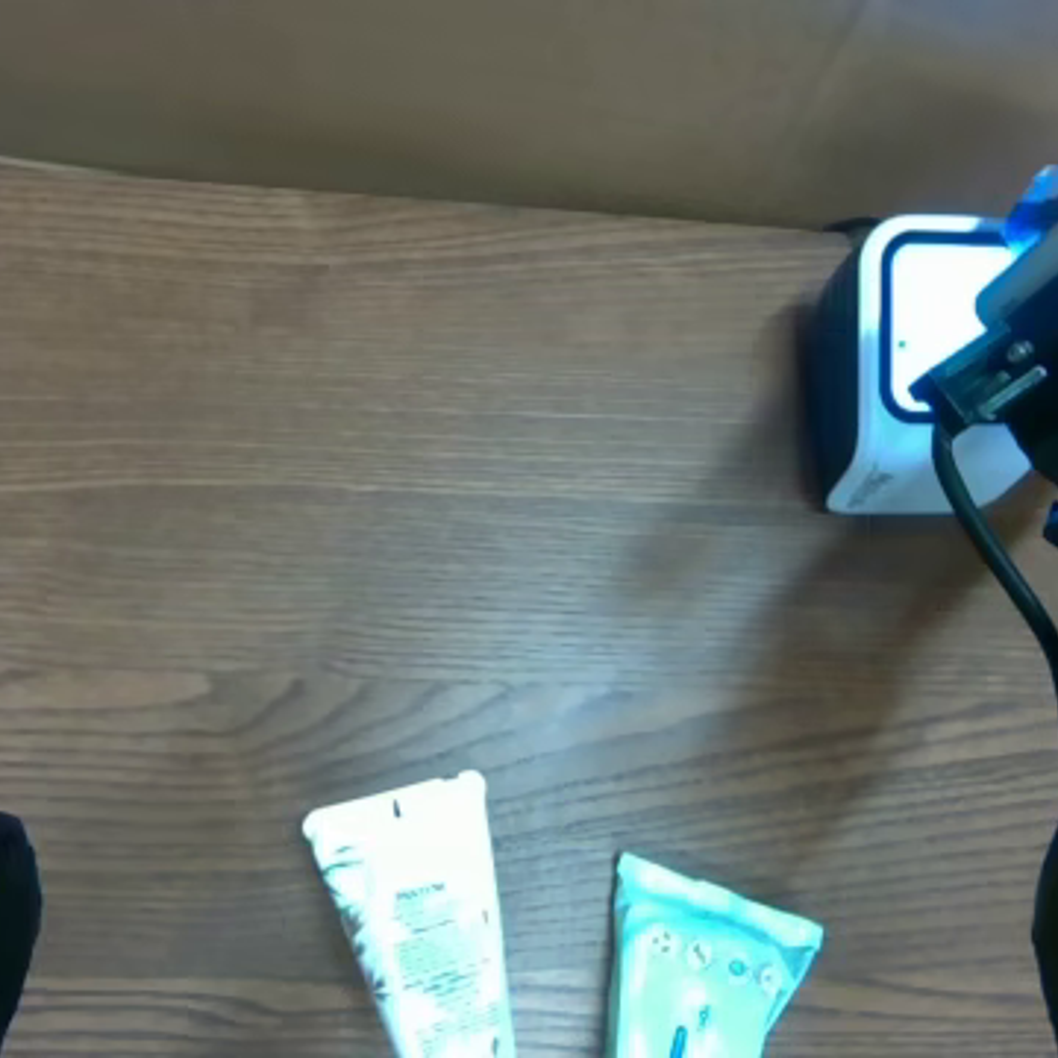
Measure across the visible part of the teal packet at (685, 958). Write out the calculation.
True size ≈ 8.1 cm
Edges: (615, 955), (809, 964)
Apparent size = √((809 - 615)² + (964 - 955)²) = 194 px
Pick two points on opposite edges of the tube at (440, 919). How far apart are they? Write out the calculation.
True size ≈ 5.9 cm
Edges: (349, 932), (498, 912)
Apparent size = √((498 - 349)² + (932 - 912)²) = 150 px
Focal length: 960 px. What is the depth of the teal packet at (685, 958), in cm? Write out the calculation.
Distance = focal length × true size / apparent size = 960 × 8.1 / 194 = 40.1 cm
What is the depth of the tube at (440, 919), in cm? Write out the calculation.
Distance = focal length × true size / apparent size = 960 × 5.9 / 150 = 37.8 cm
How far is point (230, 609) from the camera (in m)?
0.429
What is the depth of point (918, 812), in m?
0.440
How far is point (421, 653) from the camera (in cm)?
43.3
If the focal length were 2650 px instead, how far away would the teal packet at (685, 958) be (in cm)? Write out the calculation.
Distance = focal length × true size / apparent size = 2650 × 8.1 / 194 = 110.6 cm
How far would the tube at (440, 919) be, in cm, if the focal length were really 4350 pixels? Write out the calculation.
Distance = focal length × true size / apparent size = 4350 × 5.9 / 150 = 171.1 cm
